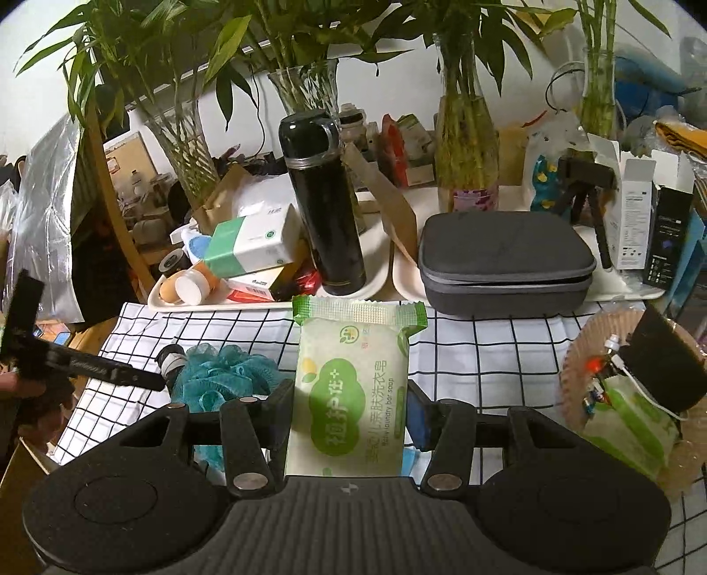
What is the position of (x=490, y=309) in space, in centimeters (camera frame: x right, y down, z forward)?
(15.5, 0.2, 34.3)

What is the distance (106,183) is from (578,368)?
3.172 ft

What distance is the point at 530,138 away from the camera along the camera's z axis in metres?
0.440

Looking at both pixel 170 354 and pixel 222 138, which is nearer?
pixel 170 354

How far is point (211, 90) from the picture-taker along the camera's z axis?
2.839 ft

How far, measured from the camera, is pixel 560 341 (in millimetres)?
324

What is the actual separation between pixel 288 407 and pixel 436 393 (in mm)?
234

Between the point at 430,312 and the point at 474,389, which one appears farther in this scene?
the point at 430,312

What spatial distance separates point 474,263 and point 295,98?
32.2 centimetres

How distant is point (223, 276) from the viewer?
18.59 inches

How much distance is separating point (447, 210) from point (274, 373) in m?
0.377

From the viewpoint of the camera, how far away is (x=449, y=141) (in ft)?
1.408

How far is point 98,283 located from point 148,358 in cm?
33.3

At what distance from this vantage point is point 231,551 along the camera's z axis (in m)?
0.038

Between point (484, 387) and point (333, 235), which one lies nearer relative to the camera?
point (484, 387)

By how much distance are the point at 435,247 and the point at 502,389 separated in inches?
6.78

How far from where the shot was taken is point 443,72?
1.222 feet

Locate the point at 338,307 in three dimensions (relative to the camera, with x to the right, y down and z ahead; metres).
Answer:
(-0.005, 0.000, 0.139)

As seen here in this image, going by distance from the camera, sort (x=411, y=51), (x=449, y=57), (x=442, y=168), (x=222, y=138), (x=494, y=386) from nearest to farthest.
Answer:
(x=494, y=386) < (x=449, y=57) < (x=442, y=168) < (x=411, y=51) < (x=222, y=138)

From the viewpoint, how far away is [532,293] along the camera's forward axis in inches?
12.16

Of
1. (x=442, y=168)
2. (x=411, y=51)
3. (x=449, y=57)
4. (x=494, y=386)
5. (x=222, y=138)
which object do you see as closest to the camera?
(x=494, y=386)

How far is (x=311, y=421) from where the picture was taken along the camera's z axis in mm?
124

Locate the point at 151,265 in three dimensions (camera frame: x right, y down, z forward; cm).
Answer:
(-58.6, -12.5, 85.0)
